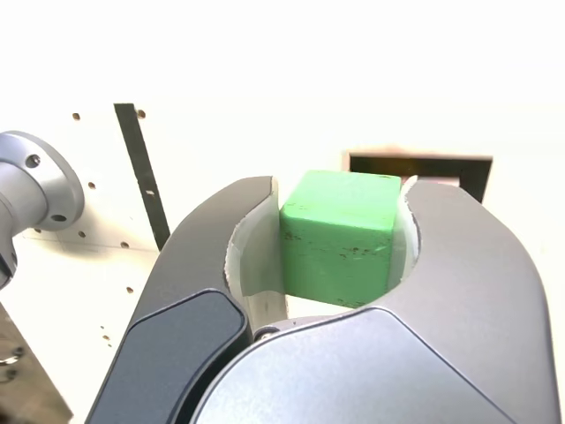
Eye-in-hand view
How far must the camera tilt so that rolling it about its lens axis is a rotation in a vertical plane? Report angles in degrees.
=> 57°
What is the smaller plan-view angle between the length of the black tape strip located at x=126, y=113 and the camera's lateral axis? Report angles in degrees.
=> 85°
